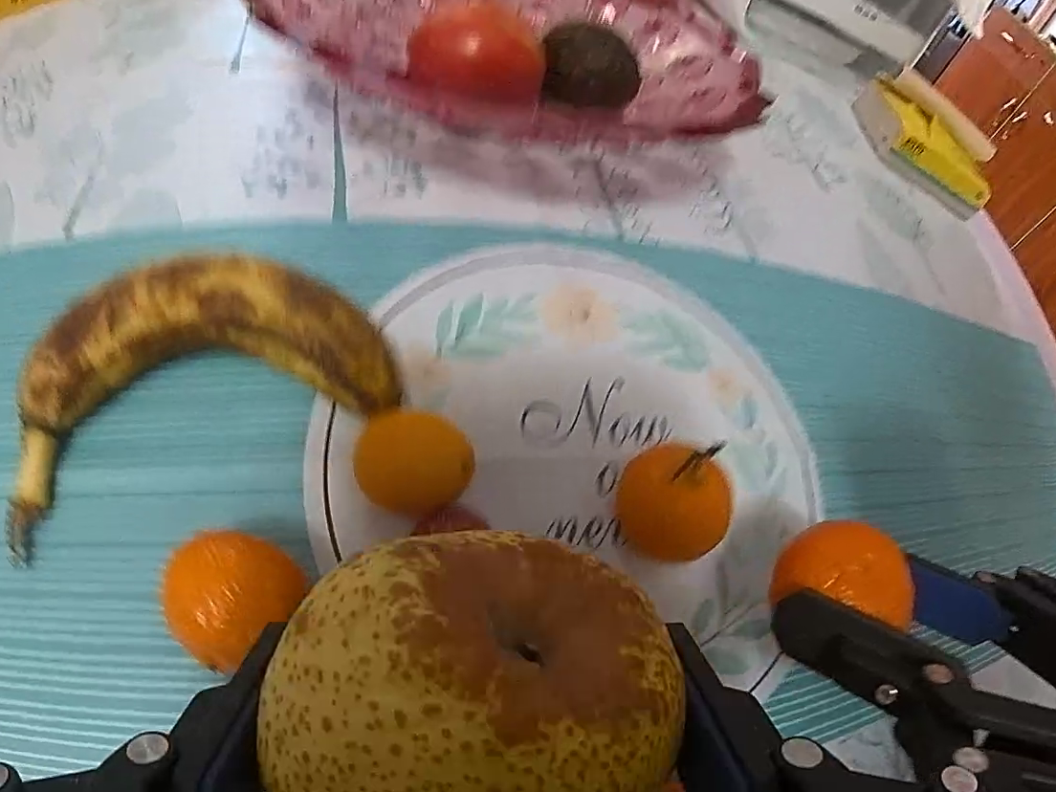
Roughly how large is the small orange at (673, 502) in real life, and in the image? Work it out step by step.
True size: about 3.8 cm
Edges: (673, 442), (673, 561)
Size in the image = 561 - 442 = 119 px
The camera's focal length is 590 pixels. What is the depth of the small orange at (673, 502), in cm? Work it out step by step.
Distance = focal length * true size / size in the image = 590 * 3.8 / 119 = 18.8 cm
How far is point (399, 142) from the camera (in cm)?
25.2
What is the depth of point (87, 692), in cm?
14.7
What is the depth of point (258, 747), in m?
0.081
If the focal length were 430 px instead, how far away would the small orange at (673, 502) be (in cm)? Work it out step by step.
Distance = focal length * true size / size in the image = 430 * 3.8 / 119 = 13.7 cm
